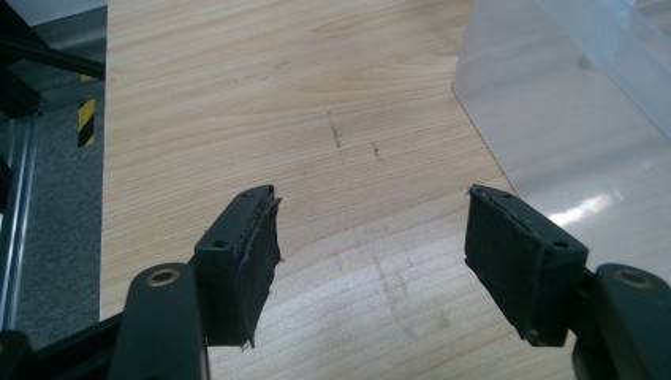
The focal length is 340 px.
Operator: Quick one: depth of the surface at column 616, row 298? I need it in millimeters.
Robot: About 59 millimeters.
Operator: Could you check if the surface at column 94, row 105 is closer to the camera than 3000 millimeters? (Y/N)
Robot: Y.
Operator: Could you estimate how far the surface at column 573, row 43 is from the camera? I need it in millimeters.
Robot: About 123 millimeters.
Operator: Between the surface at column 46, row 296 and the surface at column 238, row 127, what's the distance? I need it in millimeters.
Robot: About 923 millimeters.
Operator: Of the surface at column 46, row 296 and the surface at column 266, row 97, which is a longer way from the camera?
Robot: The surface at column 46, row 296.
